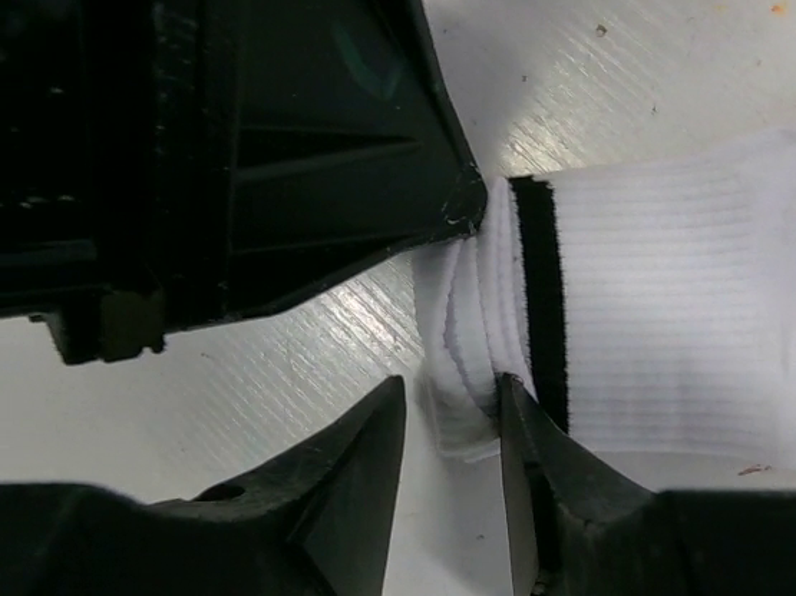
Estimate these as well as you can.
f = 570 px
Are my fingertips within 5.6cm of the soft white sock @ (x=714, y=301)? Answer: No.
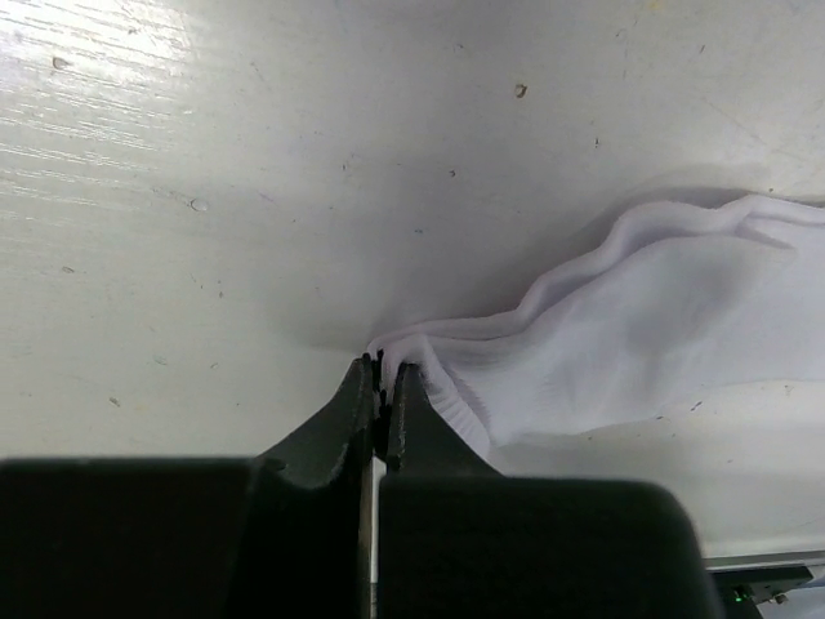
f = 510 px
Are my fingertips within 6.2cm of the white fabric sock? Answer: No.
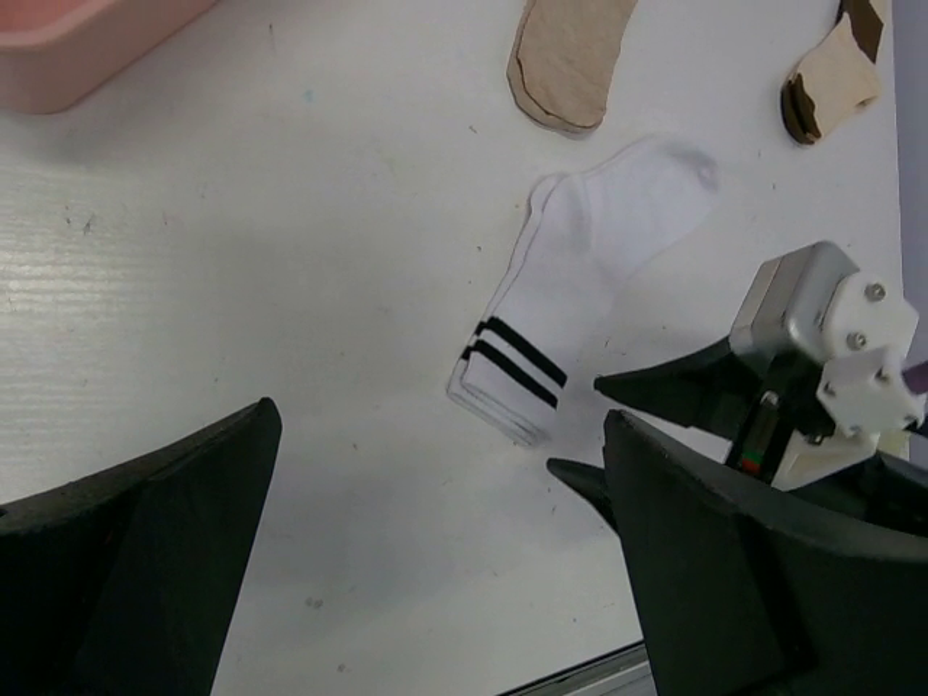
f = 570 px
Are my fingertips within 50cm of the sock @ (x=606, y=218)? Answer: Yes.
